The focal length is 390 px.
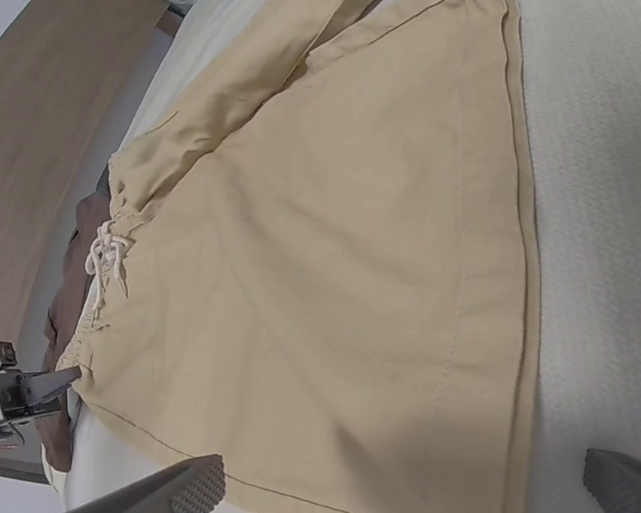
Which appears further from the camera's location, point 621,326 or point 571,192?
point 571,192

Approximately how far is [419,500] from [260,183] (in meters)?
0.183

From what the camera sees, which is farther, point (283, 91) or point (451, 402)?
point (283, 91)

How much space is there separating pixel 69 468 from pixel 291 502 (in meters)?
0.528

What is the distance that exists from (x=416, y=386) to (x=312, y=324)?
55 millimetres

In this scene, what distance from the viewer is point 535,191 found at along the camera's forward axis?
0.337 ft

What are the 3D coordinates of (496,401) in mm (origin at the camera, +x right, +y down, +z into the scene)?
(46, 39, 92)

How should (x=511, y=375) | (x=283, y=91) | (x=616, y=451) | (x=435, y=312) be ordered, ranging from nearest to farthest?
(x=616, y=451) → (x=511, y=375) → (x=435, y=312) → (x=283, y=91)

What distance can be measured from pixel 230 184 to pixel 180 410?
141mm

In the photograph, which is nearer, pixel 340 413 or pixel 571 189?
pixel 571 189

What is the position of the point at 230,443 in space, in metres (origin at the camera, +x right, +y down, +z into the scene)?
(-0.046, 0.090, 0.181)

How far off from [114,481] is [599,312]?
0.399 meters

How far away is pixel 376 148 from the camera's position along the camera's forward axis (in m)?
0.167

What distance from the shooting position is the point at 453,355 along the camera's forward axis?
0.354 ft

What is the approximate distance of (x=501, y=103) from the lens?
0.402 feet

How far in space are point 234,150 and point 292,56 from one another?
3.07 inches

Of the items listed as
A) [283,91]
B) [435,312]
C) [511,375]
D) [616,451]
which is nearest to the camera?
[616,451]

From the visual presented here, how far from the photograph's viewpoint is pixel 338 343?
0.145 m

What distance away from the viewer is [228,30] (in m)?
0.540

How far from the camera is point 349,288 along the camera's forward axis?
0.495 feet

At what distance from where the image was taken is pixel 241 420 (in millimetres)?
179

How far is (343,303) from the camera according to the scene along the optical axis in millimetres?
150

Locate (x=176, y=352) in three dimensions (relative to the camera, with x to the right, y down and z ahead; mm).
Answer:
(-94, 61, 248)
